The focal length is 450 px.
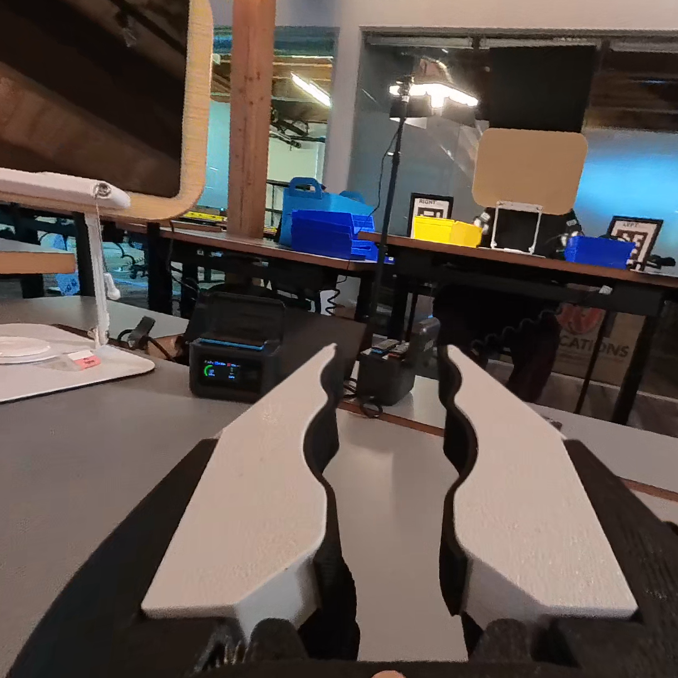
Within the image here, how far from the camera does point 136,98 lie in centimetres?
45.5

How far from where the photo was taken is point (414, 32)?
368.1 centimetres

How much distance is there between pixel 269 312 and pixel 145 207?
0.464 ft

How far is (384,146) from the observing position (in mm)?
4056

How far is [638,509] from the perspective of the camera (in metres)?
0.07

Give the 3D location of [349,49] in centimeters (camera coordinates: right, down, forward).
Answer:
(14.1, -227.0, 391.3)

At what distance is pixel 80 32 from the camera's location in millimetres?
450

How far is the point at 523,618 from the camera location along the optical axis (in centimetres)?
5.7

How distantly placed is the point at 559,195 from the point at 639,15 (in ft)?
8.58

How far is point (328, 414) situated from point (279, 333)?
36.1cm

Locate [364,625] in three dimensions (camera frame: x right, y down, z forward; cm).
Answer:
(1.2, 12.7, 18.3)

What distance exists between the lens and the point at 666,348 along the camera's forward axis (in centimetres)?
318.0

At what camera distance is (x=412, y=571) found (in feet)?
0.72

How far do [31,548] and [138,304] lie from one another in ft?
12.56

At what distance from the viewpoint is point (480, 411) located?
0.10 meters

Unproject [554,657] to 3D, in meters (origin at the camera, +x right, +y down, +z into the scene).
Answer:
(0.030, 0.045, 0.055)
